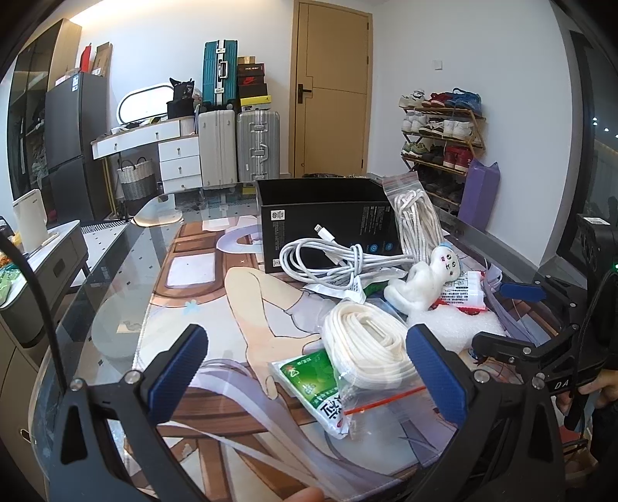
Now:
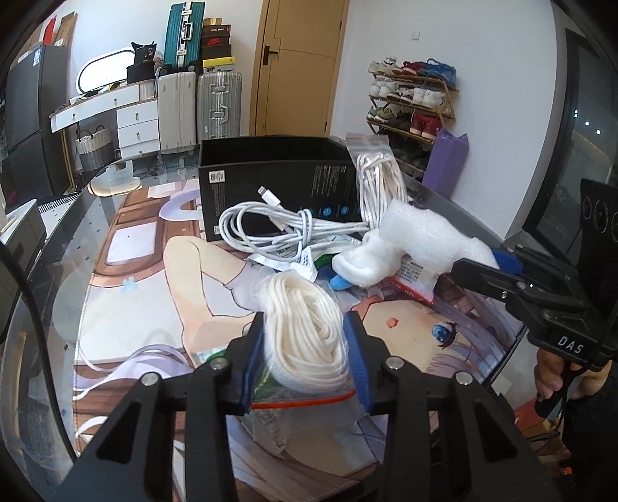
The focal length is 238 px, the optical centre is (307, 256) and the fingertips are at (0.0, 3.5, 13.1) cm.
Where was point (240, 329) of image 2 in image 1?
[300, 348]
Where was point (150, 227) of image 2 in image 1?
[209, 257]
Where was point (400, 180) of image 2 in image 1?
[433, 214]
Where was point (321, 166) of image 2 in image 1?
[368, 206]
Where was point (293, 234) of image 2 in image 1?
[346, 266]
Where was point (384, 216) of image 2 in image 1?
[429, 249]
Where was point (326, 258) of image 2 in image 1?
[374, 286]
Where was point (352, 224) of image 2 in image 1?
[397, 256]
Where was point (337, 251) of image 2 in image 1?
[383, 280]
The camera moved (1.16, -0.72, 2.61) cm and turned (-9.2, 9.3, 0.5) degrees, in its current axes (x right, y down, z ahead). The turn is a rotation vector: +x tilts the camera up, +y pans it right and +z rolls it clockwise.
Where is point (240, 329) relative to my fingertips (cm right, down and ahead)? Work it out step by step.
Match in image 1: (300, 348)
Lens distortion: too large to triangulate
Depth by eye ≈ 14.7 cm
Right of the camera ≈ -4.4 cm
Down from the camera ≈ 4.8 cm
From the fingertips = (right, down, depth) - fingertips = (-4.4, 4.8, 14.7) - (0.0, 3.5, 13.1) = (-4.4, 1.3, 1.6) cm
Between the fingers? maybe
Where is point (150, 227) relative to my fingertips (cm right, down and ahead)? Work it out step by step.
Match in image 1: (209, 257)
Lens distortion: too large to triangulate
Depth by eye ≈ 21.9 cm
Right of the camera ≈ -17.3 cm
Down from the camera ≈ -3.2 cm
From the fingertips = (right, down, depth) - fingertips = (-17.3, -3.2, 21.9) - (0.0, 3.5, 13.1) = (-17.3, -6.7, 8.8) cm
Between the fingers? no
